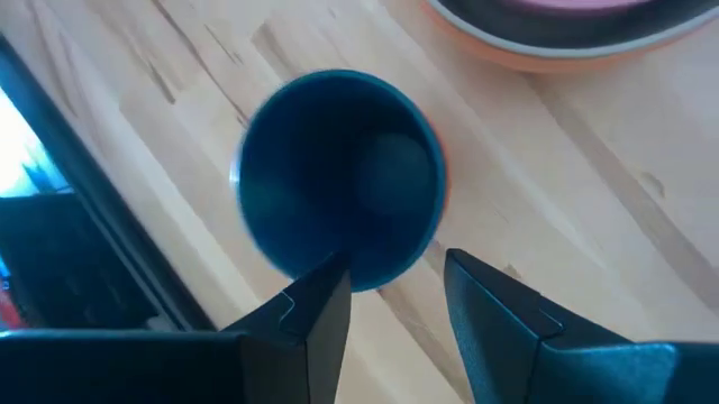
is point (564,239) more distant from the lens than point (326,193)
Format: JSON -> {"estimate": true}
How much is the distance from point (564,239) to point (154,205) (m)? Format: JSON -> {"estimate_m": 0.323}
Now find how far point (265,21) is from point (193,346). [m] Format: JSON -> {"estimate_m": 0.282}
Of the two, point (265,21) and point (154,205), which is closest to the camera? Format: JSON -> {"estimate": "point (265,21)"}
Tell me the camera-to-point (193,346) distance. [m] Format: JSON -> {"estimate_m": 0.034}
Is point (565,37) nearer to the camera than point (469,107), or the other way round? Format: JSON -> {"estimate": "point (565,37)"}
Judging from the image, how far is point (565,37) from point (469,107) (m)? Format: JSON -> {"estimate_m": 0.093}
